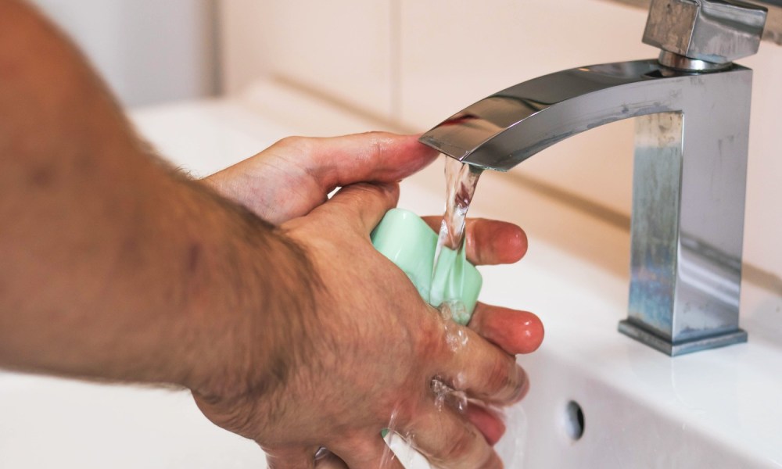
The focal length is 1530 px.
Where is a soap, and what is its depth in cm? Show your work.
Pixel: (421, 262)
Edge pixels: (382, 219), (475, 306)
Span in the image = √((475 − 382)² + (306 − 219)²) = 127 px
True span ≈ 5.3 cm
Depth = focal length × true span / span in the image = 1530 × 5.3 / 127 = 63.9 cm
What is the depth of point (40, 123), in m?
0.47
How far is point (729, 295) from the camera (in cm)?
64.9
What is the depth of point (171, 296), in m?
0.51
